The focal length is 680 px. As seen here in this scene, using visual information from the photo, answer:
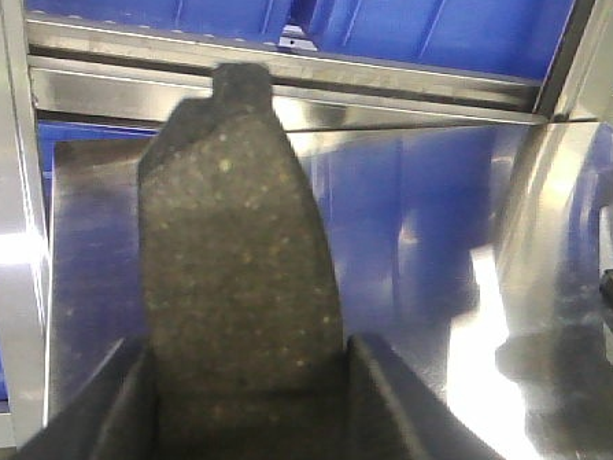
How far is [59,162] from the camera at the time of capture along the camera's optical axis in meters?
0.584

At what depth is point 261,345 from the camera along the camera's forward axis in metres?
0.110

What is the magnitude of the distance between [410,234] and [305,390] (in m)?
0.471

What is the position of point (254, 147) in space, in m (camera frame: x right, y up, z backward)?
(-0.008, 0.013, -0.106)

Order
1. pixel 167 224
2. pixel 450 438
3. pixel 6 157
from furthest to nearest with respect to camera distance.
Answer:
pixel 6 157
pixel 167 224
pixel 450 438

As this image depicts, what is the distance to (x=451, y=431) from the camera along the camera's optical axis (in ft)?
0.289

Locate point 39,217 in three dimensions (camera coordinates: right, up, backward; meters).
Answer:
(-0.263, 0.012, -0.649)

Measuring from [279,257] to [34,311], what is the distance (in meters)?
0.681

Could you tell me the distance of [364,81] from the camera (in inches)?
29.23

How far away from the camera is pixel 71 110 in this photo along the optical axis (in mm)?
606

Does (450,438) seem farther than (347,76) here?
No

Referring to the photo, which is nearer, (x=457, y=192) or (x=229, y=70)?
(x=229, y=70)

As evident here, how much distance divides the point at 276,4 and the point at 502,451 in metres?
0.531

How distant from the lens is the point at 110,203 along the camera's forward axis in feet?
1.772

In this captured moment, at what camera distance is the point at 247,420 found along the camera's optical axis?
4.39 inches

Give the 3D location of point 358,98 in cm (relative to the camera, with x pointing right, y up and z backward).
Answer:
(5.5, 14.0, -72.2)

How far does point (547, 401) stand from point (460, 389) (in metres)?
0.055

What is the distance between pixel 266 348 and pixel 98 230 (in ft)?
1.412

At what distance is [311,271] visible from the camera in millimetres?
108

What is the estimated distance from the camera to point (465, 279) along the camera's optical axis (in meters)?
0.534

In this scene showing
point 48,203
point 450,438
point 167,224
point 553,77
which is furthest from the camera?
point 553,77

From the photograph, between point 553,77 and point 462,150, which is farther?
point 553,77

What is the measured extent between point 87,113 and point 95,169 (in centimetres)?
6.8
